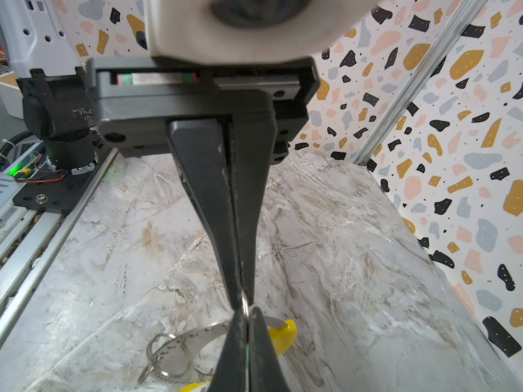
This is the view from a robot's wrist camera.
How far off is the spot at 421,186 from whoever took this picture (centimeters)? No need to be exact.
Approximately 62 cm.
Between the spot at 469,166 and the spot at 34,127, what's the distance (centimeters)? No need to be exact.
Roughly 82 cm.
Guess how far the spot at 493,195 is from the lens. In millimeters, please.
485 mm from the camera.
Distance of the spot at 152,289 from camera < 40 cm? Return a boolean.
true
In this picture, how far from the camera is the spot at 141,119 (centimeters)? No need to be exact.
Its depth is about 8 cm.
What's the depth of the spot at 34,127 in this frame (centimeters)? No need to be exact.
The camera is 27 cm from the spot at 34,127.
